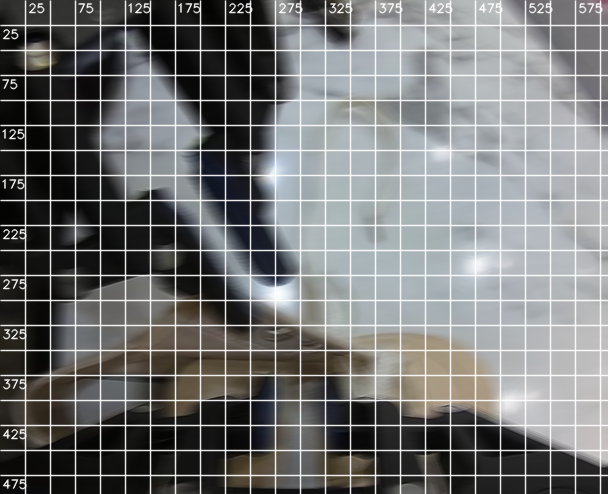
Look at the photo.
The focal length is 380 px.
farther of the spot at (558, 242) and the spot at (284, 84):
The spot at (558, 242)
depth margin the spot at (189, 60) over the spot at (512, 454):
0.031 meters
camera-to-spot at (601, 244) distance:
0.293 meters
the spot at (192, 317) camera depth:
0.146 meters
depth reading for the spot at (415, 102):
0.337 meters
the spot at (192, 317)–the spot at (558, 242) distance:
0.304 meters
